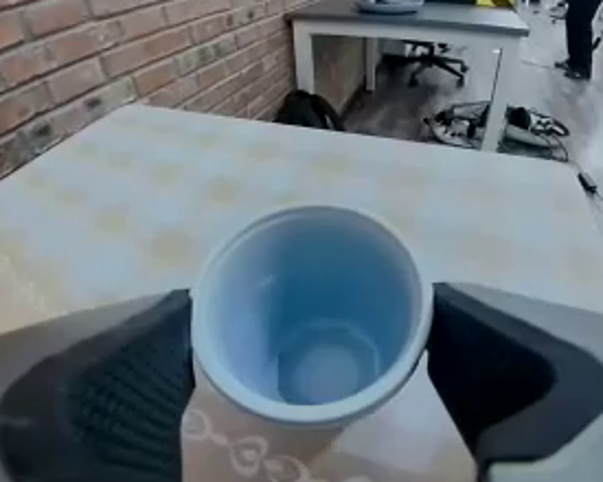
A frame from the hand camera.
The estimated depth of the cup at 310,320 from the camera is 12 centimetres.
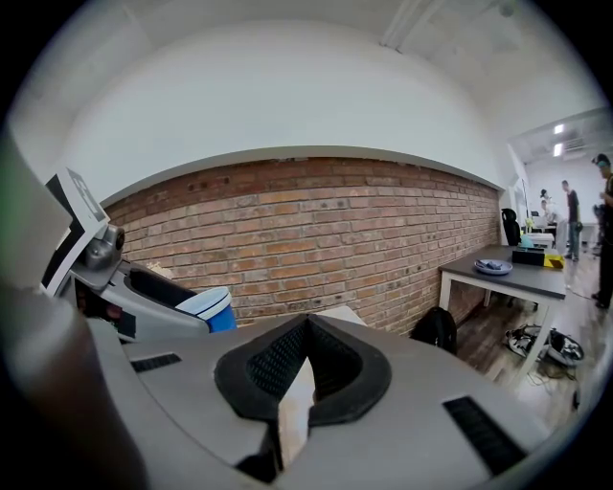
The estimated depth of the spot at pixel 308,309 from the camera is 69 centimetres.
